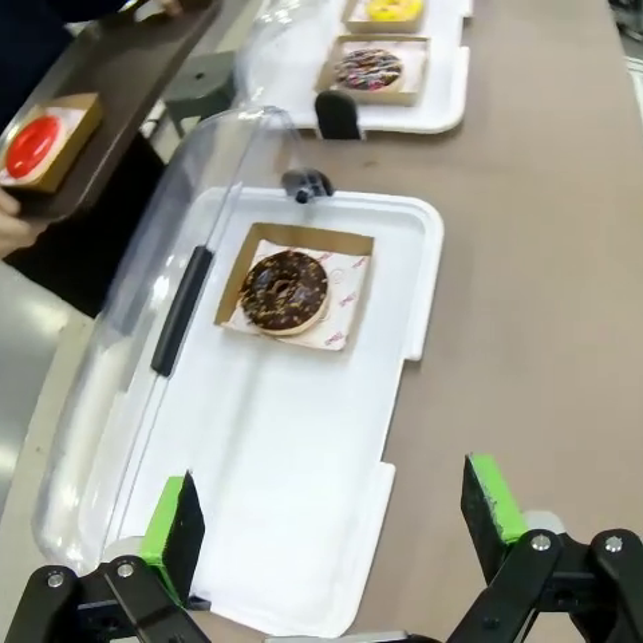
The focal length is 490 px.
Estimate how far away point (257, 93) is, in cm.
63.1
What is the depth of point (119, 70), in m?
0.50
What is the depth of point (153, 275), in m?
0.35
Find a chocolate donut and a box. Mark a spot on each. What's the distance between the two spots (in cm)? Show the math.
Chocolate donut: at (284, 288), depth ~ 48.9 cm
Box: at (79, 113), depth ~ 44.8 cm
Offset across the image ~ 29.7 cm
Depth offset = 48.9 - 44.8 = 4.1 cm
Total distance = sqrt(offset across the image**2 + depth offset**2) = sqrt(29.7**2 + 4.1**2) = 30.0 cm
